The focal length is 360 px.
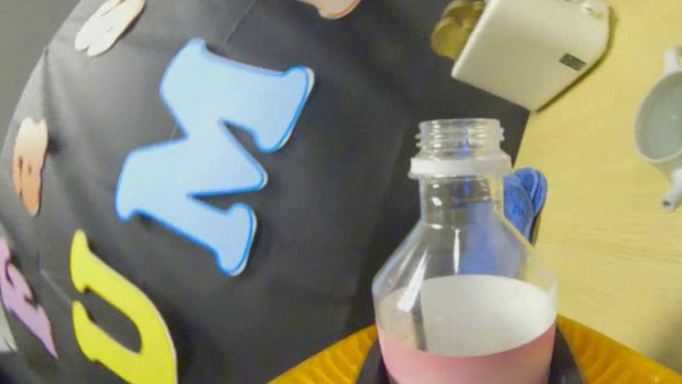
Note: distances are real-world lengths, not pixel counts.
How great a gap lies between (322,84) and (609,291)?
0.51 metres

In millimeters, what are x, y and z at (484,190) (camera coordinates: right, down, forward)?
(43, 0, 101)

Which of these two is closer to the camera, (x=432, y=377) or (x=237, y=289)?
(x=432, y=377)

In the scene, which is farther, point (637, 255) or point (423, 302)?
point (637, 255)

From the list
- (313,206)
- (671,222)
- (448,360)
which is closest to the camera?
(448,360)

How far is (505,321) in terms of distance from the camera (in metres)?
0.09

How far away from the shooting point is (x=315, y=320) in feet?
1.74

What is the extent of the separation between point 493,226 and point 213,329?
1.942 feet

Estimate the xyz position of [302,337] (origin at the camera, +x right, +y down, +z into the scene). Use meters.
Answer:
(-0.079, 0.262, 0.531)

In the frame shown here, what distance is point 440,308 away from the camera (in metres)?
0.10

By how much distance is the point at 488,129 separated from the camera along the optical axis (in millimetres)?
99

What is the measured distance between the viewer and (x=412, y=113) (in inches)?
20.93

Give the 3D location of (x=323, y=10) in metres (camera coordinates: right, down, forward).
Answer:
(-0.058, -0.370, 0.574)

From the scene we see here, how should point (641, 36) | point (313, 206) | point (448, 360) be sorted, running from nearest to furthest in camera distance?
point (448, 360) → point (641, 36) → point (313, 206)

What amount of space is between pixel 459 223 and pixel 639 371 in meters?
0.08

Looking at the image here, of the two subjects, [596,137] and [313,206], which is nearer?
[596,137]

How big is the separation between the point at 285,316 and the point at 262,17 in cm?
58.3

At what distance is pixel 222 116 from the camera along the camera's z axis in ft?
1.84

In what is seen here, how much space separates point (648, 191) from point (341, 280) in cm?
43.5

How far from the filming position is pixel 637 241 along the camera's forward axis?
20.9 centimetres

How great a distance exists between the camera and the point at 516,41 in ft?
1.13

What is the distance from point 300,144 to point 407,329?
0.47 meters

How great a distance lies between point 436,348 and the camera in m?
0.10
